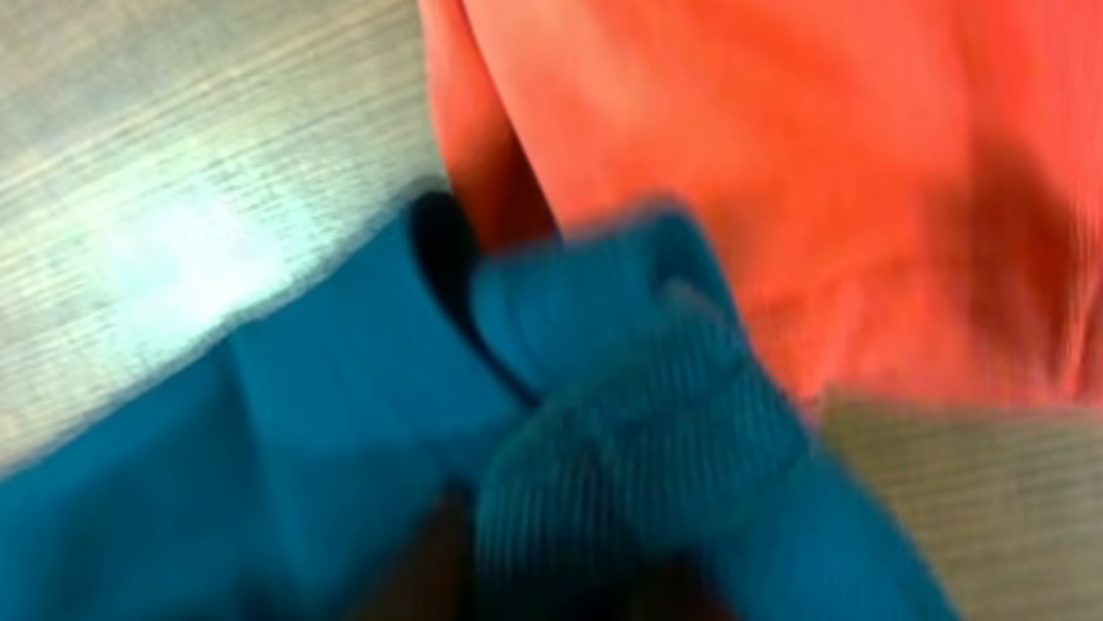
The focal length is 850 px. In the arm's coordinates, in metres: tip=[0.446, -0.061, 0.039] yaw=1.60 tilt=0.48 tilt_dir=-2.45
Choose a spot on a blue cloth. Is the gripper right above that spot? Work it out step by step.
Blue cloth: pixel (241, 559)
Spot straight below the gripper: (553, 517)
Error right in the image ≈ -0.078 m
Error up in the image ≈ -0.037 m
Image right, in the arm's axes = (cos(yaw), sin(yaw)) = (cos(1.60), sin(1.60)) = (-0.029, 1.000)
Image up, in the arm's axes = (-sin(yaw), cos(yaw)) = (-1.000, -0.029)
Move = error right × image right + error up × image up = -0.078 × (-0.029, 1.000) + (-0.037) × (-1.000, -0.029) = (0.039, -0.077) m
New position = tip + move = (0.446, -0.061) + (0.039, -0.077) = (0.485, -0.138) m
Distance to move = √(0.039² + (-0.077)²) = 0.086 m
Lined up (within 0.02 m)? 0.086 ≥ 0.02, so no
